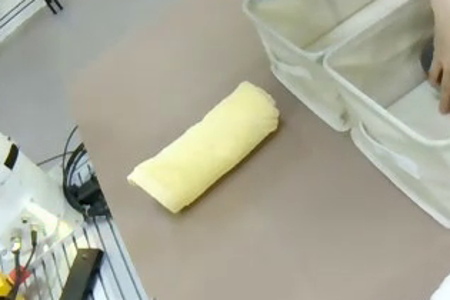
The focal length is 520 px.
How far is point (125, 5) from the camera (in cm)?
327.1
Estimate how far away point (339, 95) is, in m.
0.65
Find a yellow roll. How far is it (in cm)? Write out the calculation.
Position in the image: (192, 163)
Edges: (151, 195), (272, 99)
Apparent span = √((272 − 151)² + (195 − 99)²) = 154 px
Real span ≈ 21.7 cm
Depth = focal length × real span / apparent span = 520 × 21.7 / 154 = 73.3 cm
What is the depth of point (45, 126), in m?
2.74
